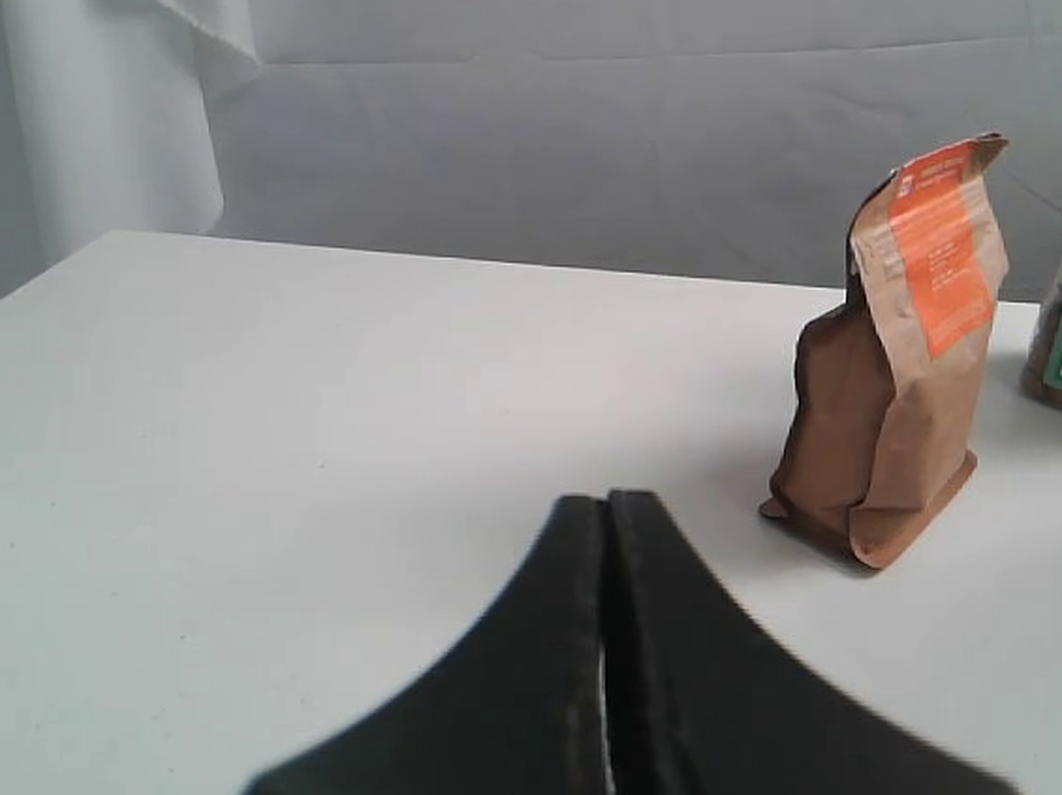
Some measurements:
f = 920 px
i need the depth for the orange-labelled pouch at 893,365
35.9 cm.

